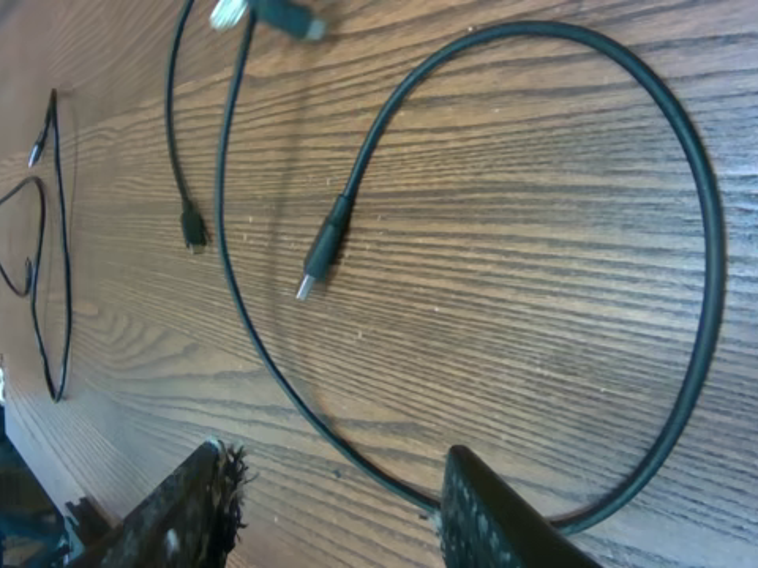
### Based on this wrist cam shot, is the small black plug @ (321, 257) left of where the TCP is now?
Yes

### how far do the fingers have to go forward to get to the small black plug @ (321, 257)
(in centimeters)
Approximately 13.5 cm

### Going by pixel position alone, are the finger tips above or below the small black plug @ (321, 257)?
Below

